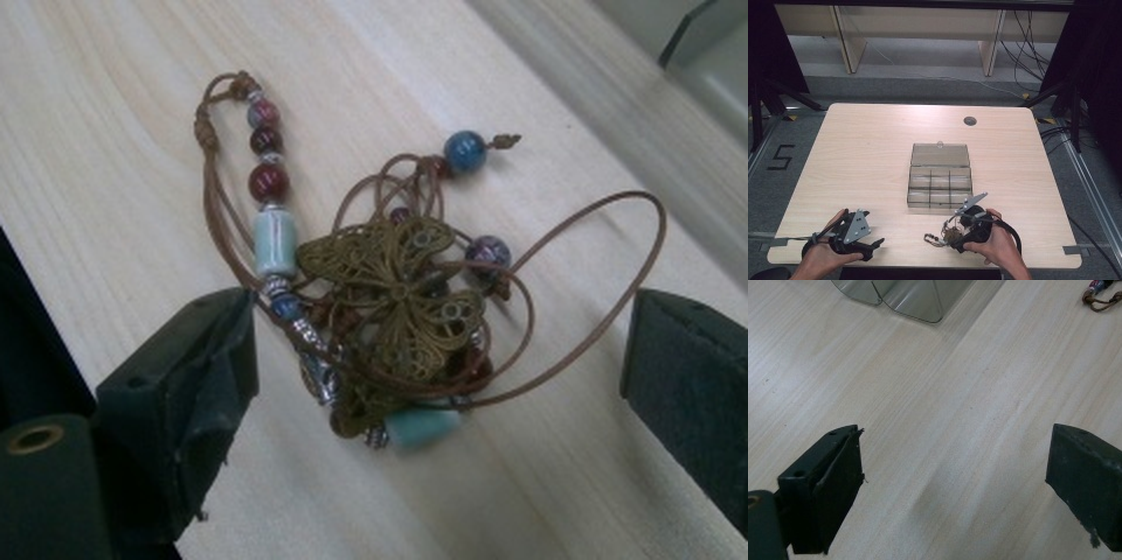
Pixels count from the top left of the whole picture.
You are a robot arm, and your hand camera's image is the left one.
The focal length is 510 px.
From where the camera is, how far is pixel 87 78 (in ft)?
0.482

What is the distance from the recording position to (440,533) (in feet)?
0.355

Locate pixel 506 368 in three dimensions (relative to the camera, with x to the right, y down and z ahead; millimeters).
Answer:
(29, 19, 110)

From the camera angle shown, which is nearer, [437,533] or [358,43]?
[437,533]

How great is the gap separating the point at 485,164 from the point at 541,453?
0.067m

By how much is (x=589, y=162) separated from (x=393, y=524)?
0.093m

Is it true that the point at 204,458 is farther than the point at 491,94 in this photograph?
No

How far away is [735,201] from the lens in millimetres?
108

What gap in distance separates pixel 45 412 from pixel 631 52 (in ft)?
0.755

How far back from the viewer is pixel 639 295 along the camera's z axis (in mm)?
85

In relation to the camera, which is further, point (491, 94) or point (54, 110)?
point (54, 110)

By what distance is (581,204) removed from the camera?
0.114 meters

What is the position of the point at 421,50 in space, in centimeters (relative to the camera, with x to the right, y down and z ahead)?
(1.2, -5.9, 12.8)

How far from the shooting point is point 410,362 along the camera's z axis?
10.2 cm

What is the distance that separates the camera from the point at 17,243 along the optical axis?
5.56 inches

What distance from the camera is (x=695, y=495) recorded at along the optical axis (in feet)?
0.329

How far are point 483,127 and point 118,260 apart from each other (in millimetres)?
99

